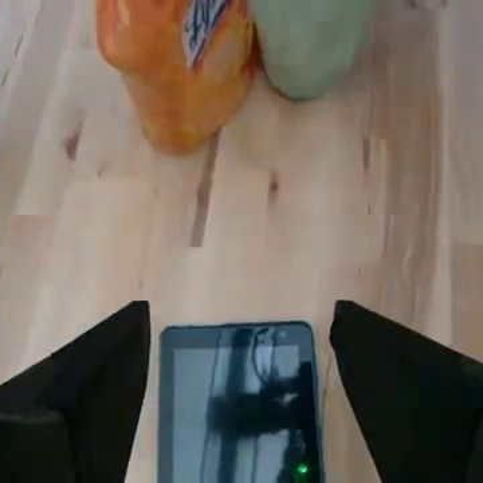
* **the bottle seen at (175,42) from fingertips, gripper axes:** 32 millimeters to the left, then 84 millimeters up, then 214 millimeters forward
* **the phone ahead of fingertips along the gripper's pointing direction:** 181 millimeters
